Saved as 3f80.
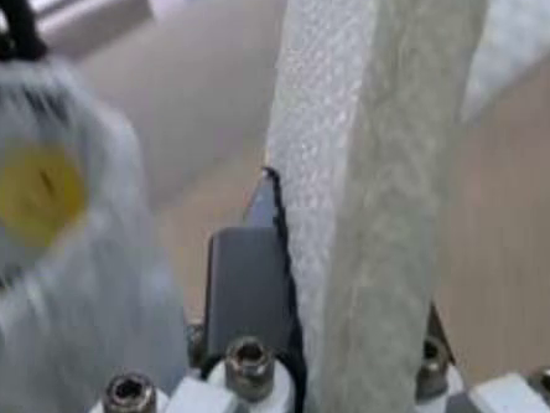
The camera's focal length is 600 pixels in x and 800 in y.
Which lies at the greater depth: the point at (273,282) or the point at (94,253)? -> point at (94,253)
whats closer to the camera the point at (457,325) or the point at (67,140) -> point at (67,140)
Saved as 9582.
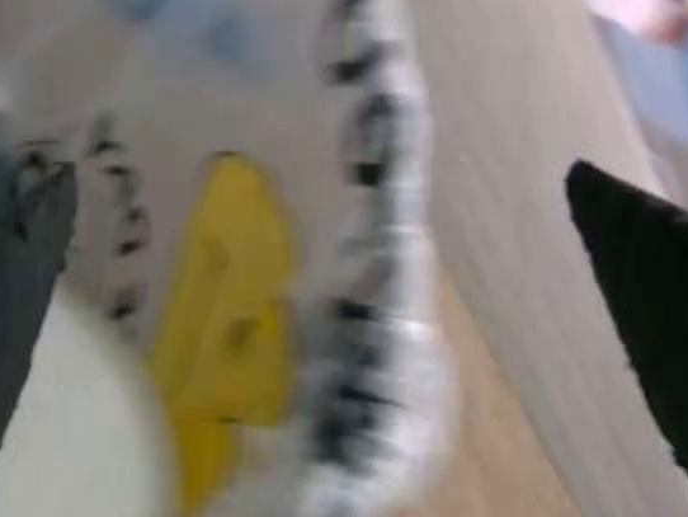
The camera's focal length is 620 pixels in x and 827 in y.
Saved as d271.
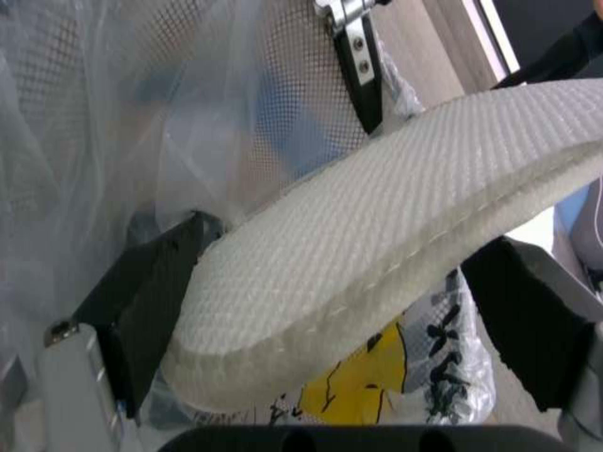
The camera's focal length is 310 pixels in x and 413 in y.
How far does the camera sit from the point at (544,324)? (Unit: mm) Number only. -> 79
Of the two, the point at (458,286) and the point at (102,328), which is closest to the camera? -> point at (102,328)
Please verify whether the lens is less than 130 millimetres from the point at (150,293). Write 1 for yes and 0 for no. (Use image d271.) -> 1
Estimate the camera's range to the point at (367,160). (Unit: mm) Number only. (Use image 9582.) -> 181
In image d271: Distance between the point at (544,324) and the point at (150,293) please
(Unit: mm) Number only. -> 106
